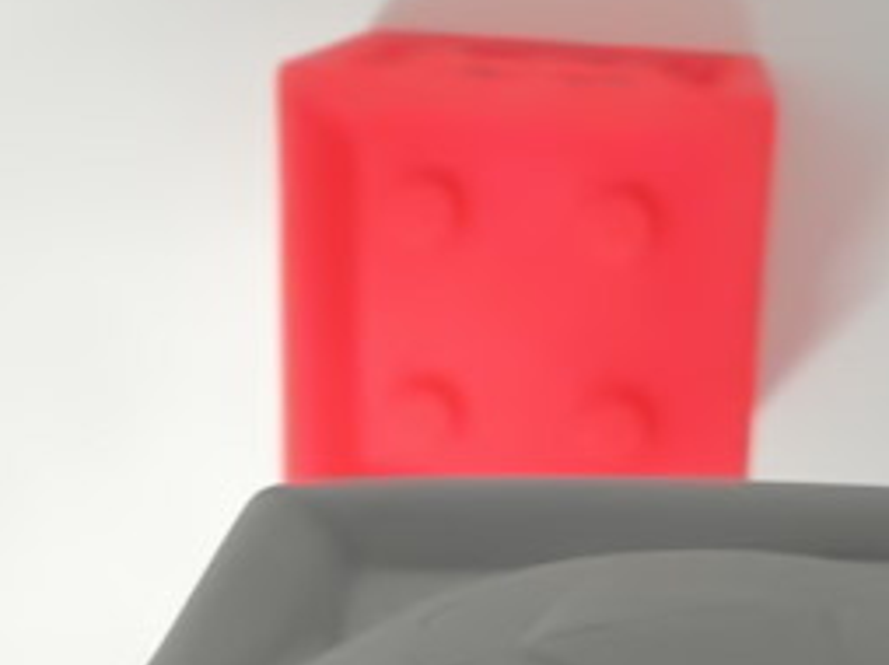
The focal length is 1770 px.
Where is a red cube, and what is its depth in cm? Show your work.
Pixel: (523, 232)
Endpoints: (286, 255), (762, 252)
Span in pixels = √((762 − 286)² + (255 − 252)²) = 476 px
Physical span ≈ 5.2 cm
Depth = focal length × physical span ÷ span in pixels = 1770 × 5.2 ÷ 476 = 19.3 cm
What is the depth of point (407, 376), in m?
0.201
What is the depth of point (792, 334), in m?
0.252
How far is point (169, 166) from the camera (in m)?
0.245
